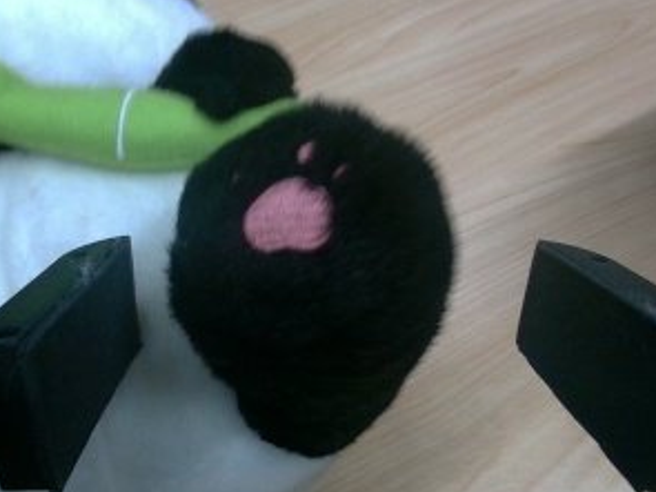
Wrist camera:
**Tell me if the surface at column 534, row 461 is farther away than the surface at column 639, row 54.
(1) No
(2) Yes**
1

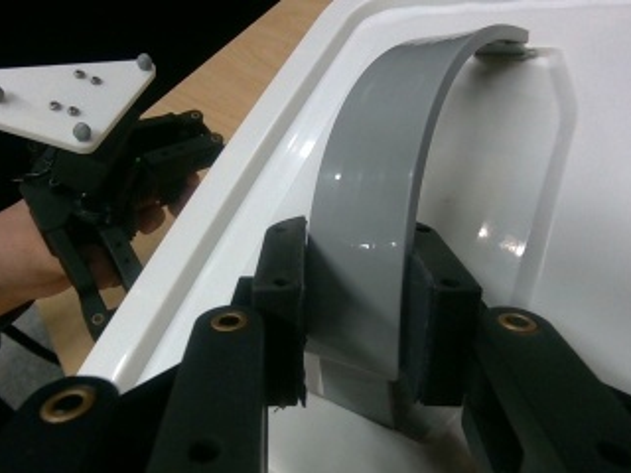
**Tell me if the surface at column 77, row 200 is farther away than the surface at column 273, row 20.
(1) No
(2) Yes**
1

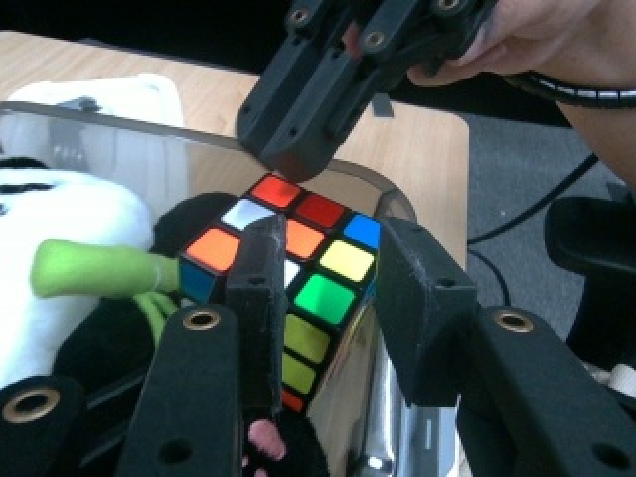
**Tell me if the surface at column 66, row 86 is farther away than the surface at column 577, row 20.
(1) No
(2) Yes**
2

